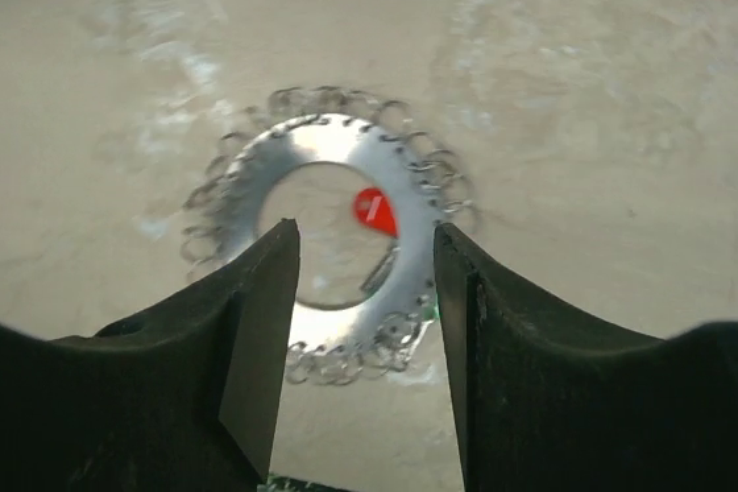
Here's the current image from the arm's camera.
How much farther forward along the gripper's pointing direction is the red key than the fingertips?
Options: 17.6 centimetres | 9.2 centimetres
9.2 centimetres
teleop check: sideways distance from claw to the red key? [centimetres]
right: 0.4 centimetres
